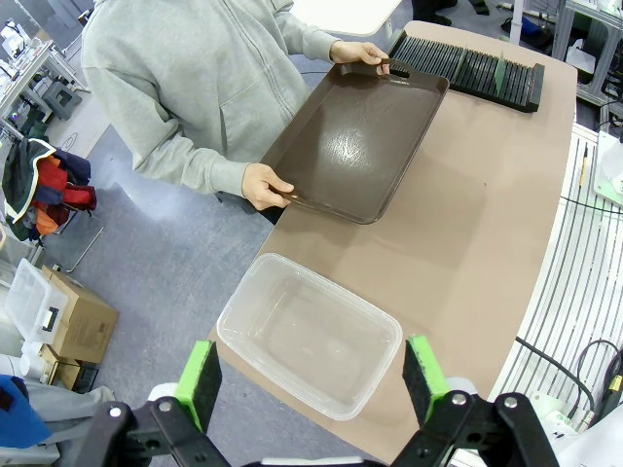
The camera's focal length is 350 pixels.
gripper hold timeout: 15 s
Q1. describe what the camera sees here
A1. A person in a grey hoodie holds a brown tray over a tan table with a clear plastic bin and a black slotted rack on it, with a gripper in the foreground and a lab around them.

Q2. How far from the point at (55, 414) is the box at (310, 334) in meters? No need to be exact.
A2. 1.6 meters

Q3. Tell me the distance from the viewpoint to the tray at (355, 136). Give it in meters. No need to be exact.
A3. 0.7 meters

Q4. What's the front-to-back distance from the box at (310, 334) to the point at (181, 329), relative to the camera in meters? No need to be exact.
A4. 1.1 meters

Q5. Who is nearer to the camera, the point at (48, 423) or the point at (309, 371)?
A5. the point at (309, 371)

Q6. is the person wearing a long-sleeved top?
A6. yes, they are

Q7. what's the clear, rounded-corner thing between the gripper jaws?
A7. an empty plastic container

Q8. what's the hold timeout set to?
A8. The gripper hold timeout is 15 s.

